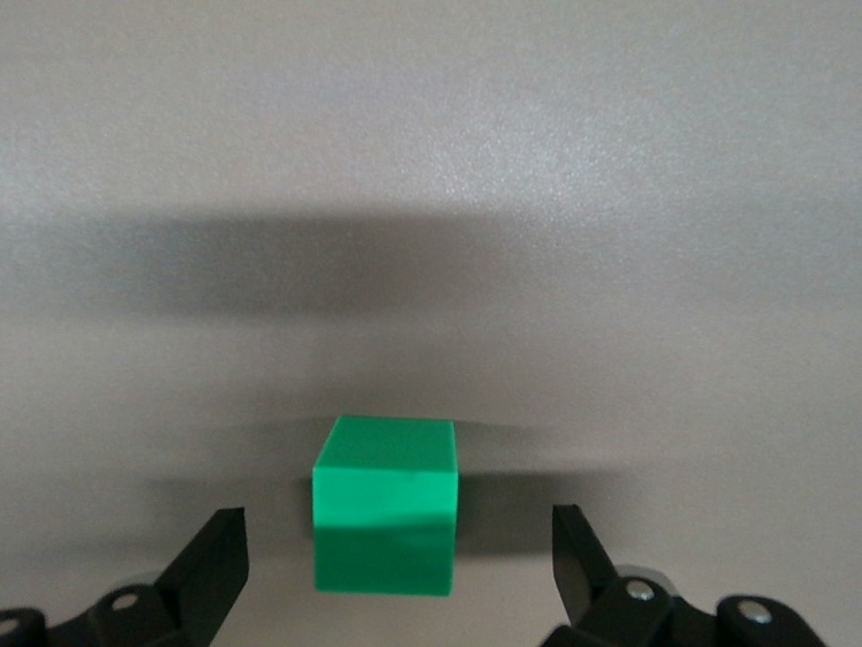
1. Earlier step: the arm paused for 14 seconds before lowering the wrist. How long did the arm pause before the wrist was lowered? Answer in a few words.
14 seconds
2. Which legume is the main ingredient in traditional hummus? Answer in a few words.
Chickpeas
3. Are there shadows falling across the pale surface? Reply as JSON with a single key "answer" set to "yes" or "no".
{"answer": "yes"}
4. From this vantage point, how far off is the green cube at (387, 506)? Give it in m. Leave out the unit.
0.125
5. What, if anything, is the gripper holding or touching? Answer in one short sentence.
The gripper isn't holding or touching any object.
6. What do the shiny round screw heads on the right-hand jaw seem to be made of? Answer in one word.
Metal
